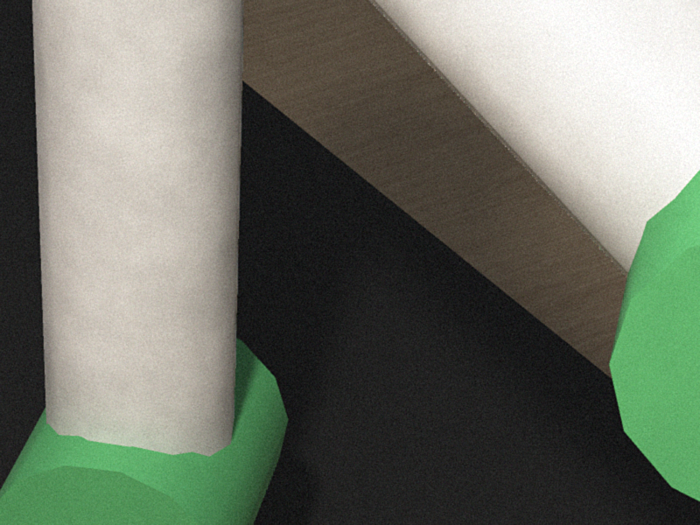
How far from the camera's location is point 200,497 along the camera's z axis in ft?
3.081

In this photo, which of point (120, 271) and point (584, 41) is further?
point (120, 271)

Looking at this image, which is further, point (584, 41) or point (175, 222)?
point (175, 222)

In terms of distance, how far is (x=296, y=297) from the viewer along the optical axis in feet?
4.373

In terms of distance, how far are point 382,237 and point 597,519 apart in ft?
0.949

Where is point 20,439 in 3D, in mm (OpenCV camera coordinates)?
(-176, 95, 1221)

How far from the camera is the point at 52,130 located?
2.860ft

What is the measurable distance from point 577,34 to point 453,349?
0.627 metres

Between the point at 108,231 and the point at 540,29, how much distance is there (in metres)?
0.261

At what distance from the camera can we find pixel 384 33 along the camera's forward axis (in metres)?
2.945

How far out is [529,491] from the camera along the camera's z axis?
1.179 metres

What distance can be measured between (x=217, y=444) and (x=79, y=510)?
0.065 meters

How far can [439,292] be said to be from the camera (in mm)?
1335

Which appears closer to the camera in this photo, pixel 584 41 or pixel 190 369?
pixel 584 41

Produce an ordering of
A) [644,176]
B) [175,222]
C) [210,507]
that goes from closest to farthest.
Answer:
[644,176] < [175,222] < [210,507]

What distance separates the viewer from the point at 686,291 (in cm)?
62.5

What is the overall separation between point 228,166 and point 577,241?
1.657 meters

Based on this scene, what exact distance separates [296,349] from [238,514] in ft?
1.079

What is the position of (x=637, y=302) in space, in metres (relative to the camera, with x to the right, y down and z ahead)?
(0.079, 0.011, 0.631)

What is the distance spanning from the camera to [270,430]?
101.2cm

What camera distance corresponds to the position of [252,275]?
53.26 inches

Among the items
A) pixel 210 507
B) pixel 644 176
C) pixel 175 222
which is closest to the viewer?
pixel 644 176

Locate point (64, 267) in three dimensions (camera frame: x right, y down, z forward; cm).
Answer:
(-11.3, 0.2, 90.3)
